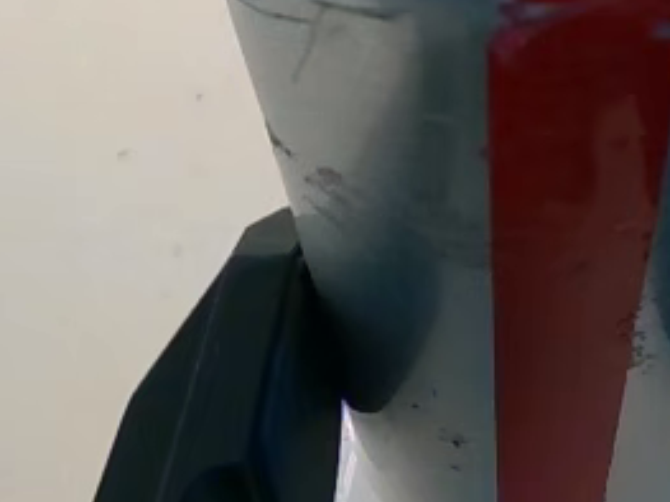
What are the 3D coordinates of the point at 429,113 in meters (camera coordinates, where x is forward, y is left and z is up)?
(0.080, -0.008, 0.011)

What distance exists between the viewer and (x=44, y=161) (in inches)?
11.86

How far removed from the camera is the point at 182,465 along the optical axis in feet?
0.301

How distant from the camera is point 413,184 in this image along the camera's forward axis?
0.285 feet

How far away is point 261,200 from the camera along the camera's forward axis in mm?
282

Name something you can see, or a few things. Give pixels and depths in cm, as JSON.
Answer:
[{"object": "silver-grey bottle", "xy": [566, 202], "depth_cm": 8.5}]

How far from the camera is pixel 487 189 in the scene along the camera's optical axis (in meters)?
0.085

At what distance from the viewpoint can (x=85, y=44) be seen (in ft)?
1.102

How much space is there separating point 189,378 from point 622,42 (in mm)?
54

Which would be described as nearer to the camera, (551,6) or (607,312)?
(551,6)

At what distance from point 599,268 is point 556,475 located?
0.039 metres

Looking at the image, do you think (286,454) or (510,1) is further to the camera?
(286,454)

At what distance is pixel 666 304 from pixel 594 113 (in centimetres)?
3.0

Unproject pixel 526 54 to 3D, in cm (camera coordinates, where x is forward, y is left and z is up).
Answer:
(7.3, -1.4, 1.4)

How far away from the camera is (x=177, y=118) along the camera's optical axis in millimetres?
307

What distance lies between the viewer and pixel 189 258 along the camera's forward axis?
27.1 cm
